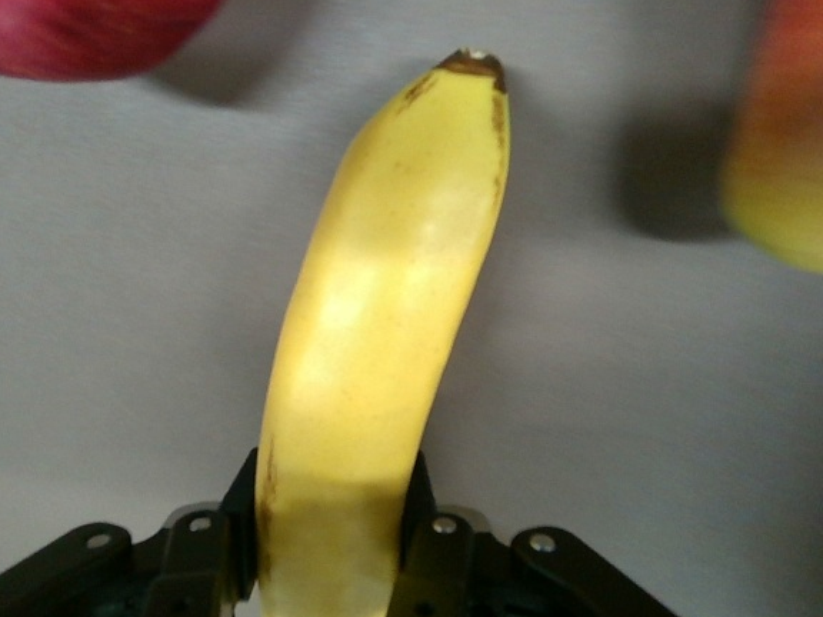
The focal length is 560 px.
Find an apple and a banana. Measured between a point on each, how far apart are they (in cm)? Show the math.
Apple: pixel (59, 12), depth ≈ 8.9 cm
Banana: pixel (399, 244), depth ≈ 11.1 cm
Gap across the image ≈ 6.7 cm
Depth gap = 11.1 − 8.9 = 2.2 cm
Straight-line distance = √(gap across the image² + depth gap²) = √(6.7² + 2.2²) = 7.1 cm
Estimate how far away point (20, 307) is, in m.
0.173
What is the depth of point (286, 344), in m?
0.122
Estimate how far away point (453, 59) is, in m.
0.116
